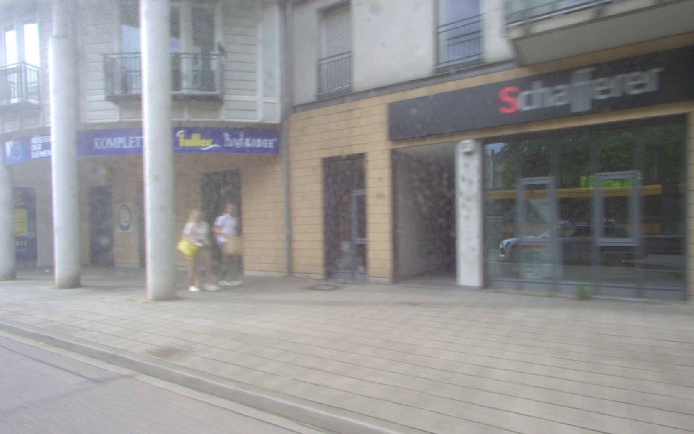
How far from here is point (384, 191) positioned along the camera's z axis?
9.31 meters

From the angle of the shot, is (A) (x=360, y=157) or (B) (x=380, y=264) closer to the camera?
(B) (x=380, y=264)

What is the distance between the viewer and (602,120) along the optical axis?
710 centimetres

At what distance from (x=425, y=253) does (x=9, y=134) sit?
12363 mm

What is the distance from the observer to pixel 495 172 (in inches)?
385

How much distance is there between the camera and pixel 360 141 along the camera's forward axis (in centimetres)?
968

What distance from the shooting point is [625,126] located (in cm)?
726

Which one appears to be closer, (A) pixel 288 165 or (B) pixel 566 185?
(A) pixel 288 165

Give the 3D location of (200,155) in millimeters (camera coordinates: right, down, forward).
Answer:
(-4548, -1821, 12693)

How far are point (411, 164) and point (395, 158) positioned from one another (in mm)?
1013

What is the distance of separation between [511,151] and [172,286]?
9425 mm

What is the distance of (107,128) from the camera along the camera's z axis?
10.4 meters

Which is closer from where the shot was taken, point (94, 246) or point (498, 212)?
point (498, 212)

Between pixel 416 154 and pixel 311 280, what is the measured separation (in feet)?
13.0

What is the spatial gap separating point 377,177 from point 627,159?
851 centimetres

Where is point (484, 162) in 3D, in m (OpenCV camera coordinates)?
(2.87, -1.09, 8.52)

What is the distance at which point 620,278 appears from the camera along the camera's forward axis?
29.0 feet

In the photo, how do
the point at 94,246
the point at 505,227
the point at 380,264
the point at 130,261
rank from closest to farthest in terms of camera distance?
the point at 380,264, the point at 505,227, the point at 130,261, the point at 94,246

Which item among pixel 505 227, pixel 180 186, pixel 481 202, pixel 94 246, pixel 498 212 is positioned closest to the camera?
pixel 481 202

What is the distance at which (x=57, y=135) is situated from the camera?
9721 millimetres

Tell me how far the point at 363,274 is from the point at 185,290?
412 centimetres

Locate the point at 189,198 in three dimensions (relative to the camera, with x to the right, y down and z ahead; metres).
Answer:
(-5.02, -0.57, 12.98)

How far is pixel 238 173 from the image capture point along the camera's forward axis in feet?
40.5
